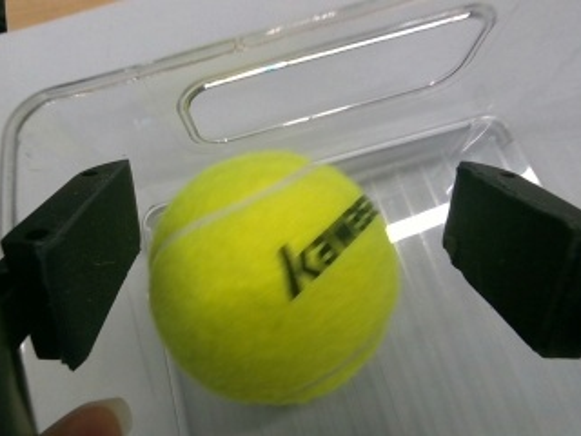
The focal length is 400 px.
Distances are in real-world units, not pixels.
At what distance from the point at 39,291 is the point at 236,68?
0.141 meters

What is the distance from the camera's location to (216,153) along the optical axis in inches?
6.57

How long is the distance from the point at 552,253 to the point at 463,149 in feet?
0.318

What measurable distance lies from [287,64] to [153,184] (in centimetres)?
8.0

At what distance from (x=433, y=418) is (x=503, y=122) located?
4.65 inches

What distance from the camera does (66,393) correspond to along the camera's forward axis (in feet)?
0.449

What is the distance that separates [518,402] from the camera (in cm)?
13.4

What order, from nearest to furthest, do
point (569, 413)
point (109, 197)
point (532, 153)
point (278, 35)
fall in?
point (109, 197) → point (569, 413) → point (532, 153) → point (278, 35)

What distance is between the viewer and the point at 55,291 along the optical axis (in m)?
0.066

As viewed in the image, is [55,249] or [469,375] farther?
[469,375]

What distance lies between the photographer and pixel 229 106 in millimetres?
173

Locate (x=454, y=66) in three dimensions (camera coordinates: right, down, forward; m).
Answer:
(0.071, -0.066, 0.176)

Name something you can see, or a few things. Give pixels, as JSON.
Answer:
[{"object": "tennis ball", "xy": [273, 277]}, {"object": "tray", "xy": [100, 100]}]

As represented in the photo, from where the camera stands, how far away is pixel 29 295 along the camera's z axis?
0.216 feet

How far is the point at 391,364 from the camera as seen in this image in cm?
13.9

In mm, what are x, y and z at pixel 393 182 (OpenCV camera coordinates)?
(40, -14, 159)

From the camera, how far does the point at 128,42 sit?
0.188 m

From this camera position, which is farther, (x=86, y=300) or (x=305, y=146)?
(x=305, y=146)
